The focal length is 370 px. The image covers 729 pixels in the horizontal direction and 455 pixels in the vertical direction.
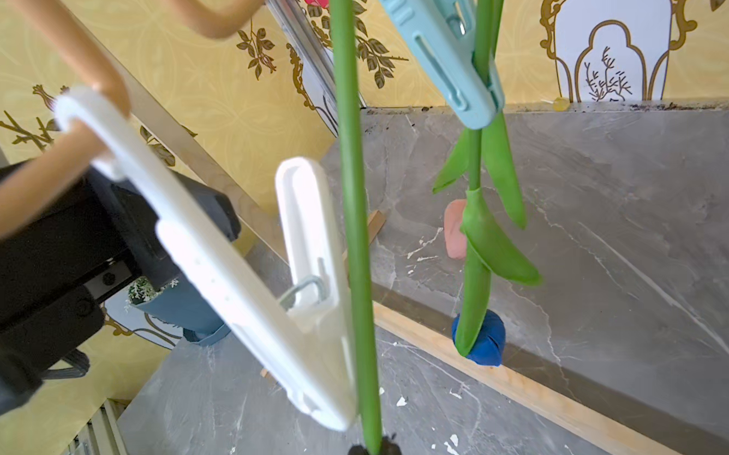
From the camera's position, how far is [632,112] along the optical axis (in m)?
0.465

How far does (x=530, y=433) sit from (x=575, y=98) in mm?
445

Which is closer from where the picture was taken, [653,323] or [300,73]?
[653,323]

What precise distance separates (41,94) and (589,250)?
740mm

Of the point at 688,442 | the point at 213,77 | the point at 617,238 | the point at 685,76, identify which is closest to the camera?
the point at 688,442

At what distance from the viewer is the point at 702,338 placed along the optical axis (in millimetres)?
290

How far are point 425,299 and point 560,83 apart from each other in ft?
1.175

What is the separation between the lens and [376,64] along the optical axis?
0.725 metres

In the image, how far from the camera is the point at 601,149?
0.453 meters

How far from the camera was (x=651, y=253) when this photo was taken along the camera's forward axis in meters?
0.350

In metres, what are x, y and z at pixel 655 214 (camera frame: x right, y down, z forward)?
(0.293, -0.011, 0.372)

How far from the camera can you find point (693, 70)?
1.436ft

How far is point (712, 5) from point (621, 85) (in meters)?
0.113

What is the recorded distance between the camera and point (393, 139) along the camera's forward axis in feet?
2.281

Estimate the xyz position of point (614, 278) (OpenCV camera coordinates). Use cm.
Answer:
(24.1, 4.7, 35.2)

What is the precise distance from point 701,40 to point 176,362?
0.822 meters

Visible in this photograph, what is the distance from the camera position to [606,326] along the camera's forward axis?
1.082 ft

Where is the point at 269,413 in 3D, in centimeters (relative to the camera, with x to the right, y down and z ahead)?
(-11.9, 22.1, 45.1)

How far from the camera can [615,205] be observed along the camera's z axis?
39.9 cm

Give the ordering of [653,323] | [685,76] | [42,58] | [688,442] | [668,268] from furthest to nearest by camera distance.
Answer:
[42,58], [685,76], [668,268], [653,323], [688,442]

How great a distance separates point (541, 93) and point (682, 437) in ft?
1.496

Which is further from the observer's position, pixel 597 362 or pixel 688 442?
pixel 597 362
